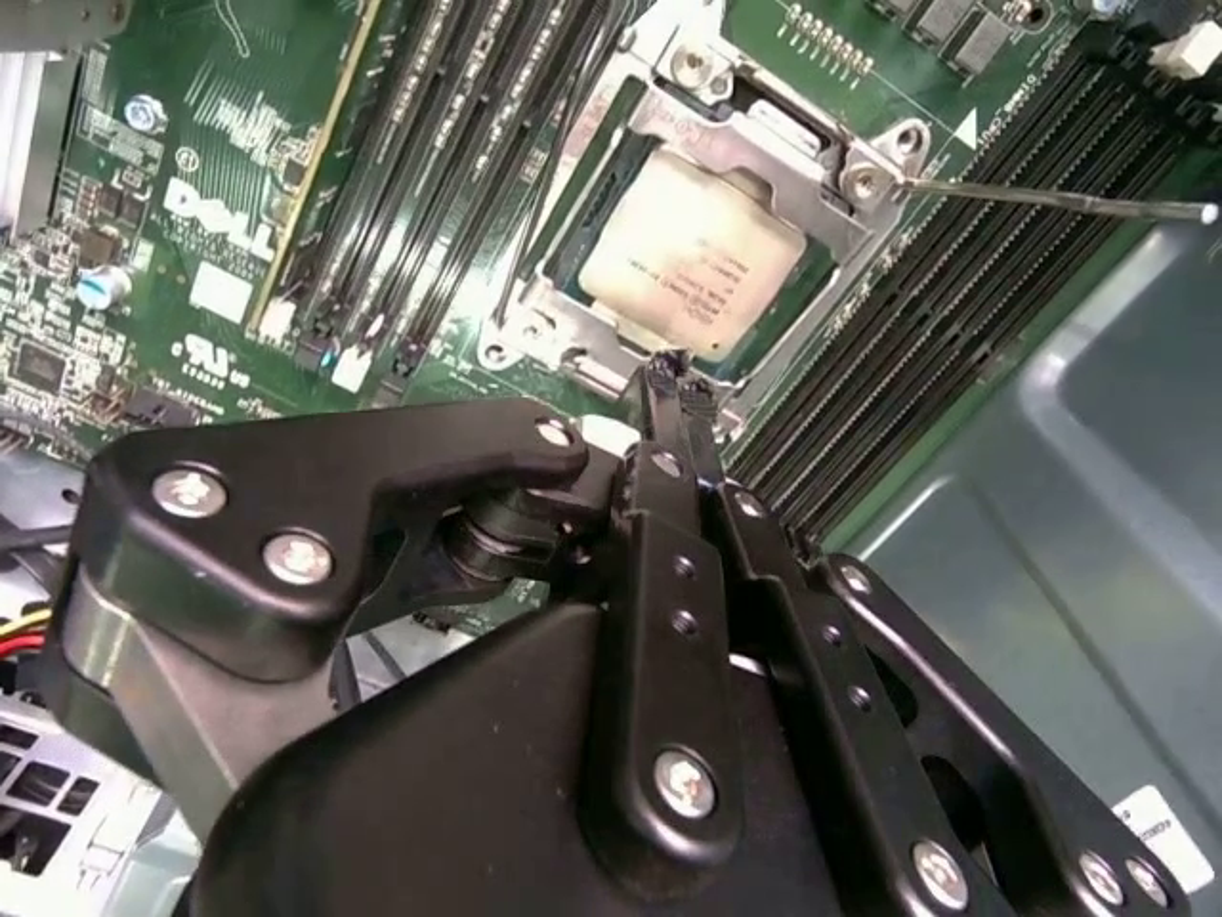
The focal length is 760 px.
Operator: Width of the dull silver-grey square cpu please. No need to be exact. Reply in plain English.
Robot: Edge to edge, the dull silver-grey square cpu spans 43 mm.
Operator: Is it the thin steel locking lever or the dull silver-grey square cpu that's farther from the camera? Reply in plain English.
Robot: When the thin steel locking lever and the dull silver-grey square cpu are compared by camera distance, the farther is the dull silver-grey square cpu.
